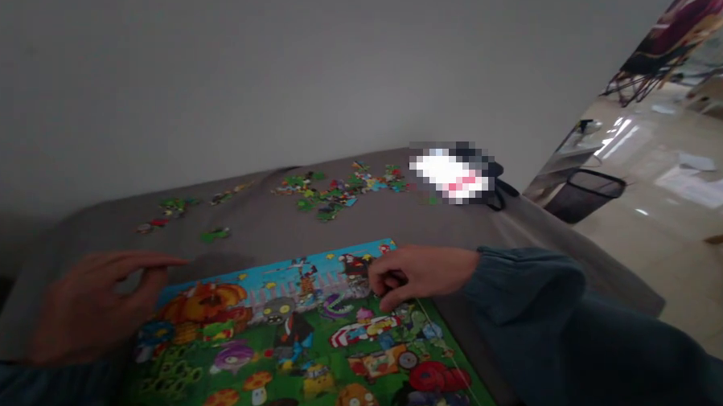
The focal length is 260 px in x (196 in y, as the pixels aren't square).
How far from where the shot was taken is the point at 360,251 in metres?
0.344

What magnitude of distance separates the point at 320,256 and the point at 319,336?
0.125 metres

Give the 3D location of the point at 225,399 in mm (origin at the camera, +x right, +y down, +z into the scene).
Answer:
(-117, 226, 209)

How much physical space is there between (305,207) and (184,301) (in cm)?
21.7

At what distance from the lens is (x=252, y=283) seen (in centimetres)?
31.2

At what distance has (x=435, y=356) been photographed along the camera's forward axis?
226 mm

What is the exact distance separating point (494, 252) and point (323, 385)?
22.3 cm

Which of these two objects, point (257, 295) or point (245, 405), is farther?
point (257, 295)

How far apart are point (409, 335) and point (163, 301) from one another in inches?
10.90

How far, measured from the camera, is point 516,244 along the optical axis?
1.131ft

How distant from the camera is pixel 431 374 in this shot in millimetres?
213

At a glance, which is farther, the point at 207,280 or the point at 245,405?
the point at 207,280

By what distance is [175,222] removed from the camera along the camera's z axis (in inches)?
15.87

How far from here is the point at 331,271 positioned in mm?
320

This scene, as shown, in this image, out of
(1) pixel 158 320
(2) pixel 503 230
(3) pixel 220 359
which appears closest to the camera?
(3) pixel 220 359

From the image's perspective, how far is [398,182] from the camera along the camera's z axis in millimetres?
468

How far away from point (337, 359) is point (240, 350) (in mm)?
97

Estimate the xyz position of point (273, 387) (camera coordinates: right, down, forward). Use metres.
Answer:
(-0.078, 0.218, 0.215)

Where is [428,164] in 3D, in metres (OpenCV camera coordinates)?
(0.123, -0.092, 0.474)

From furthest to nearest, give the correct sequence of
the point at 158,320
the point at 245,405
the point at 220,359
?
1. the point at 158,320
2. the point at 220,359
3. the point at 245,405

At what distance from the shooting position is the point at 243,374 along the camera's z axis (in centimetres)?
22.5

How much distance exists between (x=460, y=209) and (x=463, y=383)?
0.960 ft

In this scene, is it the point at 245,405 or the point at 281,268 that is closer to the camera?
the point at 245,405
